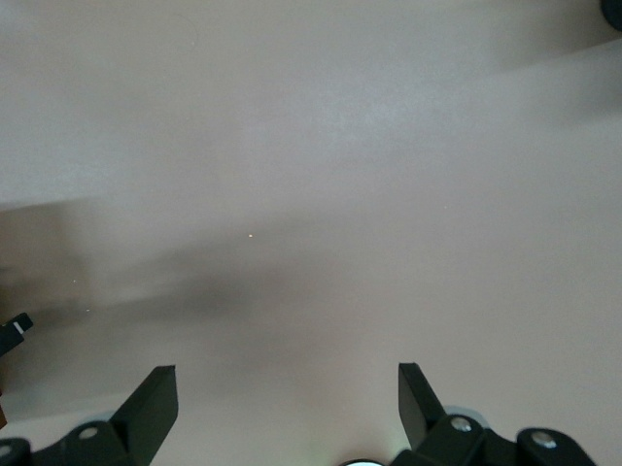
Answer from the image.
The image puts the spot at pixel <44, 330> at a depth of sixty-five centimetres.
Relative to the camera, the spot at pixel <362, 213> sits at a depth of sixty centimetres.
Looking through the camera, the spot at pixel <160, 324> is about sixty-five centimetres away.
From the viewpoint of this photo, the spot at pixel <177, 32> is fifty-five centimetres away.
The estimated depth of the spot at pixel <57, 170> from the camera is sixty centimetres.
